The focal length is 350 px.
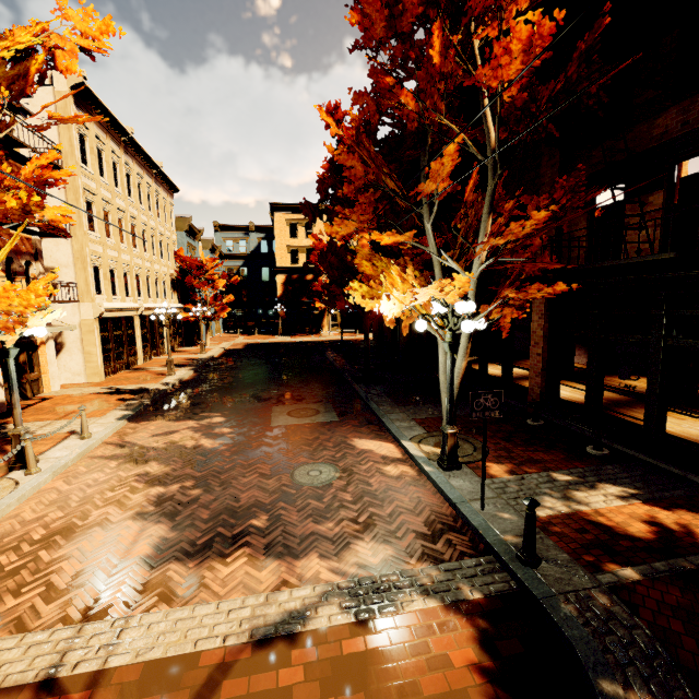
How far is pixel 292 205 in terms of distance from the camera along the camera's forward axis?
40031mm

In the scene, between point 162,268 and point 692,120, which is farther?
point 162,268

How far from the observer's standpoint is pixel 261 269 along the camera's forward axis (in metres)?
51.7

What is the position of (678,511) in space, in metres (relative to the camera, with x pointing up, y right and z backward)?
(-2.62, 5.33, -5.65)

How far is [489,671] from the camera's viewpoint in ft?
11.0

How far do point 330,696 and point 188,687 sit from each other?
1.34m

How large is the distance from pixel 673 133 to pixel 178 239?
32184mm

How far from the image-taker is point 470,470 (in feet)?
23.4

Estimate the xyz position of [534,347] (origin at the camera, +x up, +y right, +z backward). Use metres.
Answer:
(0.05, 5.52, -10.42)

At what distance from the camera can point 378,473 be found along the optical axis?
736 cm

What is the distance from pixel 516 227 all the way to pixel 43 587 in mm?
8008

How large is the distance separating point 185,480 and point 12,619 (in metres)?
3.27

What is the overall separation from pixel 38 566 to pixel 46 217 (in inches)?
273

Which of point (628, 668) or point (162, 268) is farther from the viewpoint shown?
point (162, 268)

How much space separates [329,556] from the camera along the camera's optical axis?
496 cm

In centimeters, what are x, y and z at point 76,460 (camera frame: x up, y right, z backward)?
(-262, -645, -827)

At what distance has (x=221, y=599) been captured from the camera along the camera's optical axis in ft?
14.0

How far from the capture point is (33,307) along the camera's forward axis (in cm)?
562

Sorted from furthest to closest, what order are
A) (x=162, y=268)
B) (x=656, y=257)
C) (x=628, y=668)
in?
1. (x=162, y=268)
2. (x=656, y=257)
3. (x=628, y=668)

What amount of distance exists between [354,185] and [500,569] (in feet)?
28.2

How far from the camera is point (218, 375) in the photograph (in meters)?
18.4

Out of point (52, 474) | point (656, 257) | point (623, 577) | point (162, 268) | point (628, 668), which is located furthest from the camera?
point (162, 268)

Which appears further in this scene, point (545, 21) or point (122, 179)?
point (122, 179)
